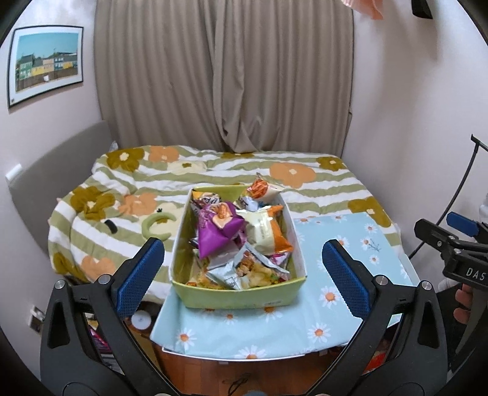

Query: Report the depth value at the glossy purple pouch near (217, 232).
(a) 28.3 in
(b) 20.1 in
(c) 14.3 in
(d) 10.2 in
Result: c
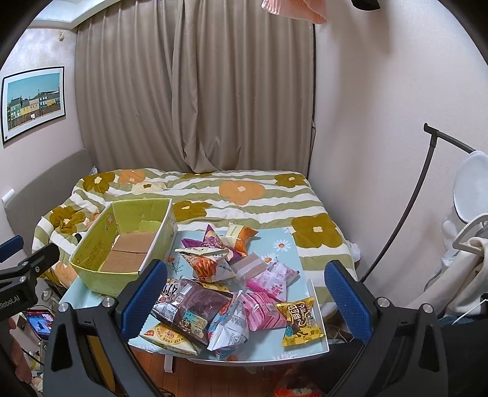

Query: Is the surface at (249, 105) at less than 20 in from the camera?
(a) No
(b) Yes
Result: a
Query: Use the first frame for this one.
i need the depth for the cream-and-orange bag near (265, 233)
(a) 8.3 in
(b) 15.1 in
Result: b
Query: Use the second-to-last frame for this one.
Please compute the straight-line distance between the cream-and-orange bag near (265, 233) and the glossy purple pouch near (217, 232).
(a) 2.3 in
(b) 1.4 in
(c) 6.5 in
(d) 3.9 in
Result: d
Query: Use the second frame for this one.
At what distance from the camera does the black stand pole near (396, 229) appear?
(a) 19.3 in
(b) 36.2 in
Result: a
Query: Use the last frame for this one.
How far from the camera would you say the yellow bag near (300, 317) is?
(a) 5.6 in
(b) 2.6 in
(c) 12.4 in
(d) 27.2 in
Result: c
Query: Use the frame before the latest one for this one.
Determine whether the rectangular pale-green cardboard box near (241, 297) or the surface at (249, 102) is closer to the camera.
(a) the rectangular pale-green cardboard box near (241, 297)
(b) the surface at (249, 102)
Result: a
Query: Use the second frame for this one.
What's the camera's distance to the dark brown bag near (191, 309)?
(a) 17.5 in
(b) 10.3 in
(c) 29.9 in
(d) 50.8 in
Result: b
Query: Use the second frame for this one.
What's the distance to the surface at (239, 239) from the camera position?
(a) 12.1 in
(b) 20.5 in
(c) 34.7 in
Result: b
